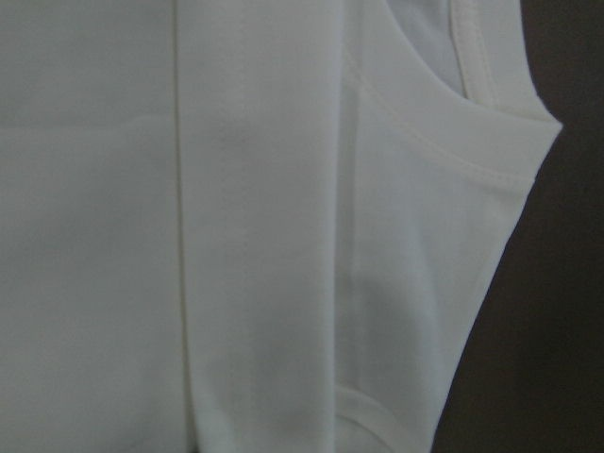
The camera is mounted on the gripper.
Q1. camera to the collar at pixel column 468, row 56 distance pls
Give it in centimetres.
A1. Somewhere near 15.6 centimetres.

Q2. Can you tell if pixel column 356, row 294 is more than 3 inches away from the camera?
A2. yes

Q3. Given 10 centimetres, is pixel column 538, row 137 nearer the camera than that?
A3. no

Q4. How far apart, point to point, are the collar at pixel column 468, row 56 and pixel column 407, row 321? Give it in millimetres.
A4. My estimate is 98 millimetres.

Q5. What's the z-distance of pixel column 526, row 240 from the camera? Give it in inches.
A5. Somewhere near 6.7 inches.

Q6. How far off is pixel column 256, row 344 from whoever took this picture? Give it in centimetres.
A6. It's about 14.5 centimetres away.

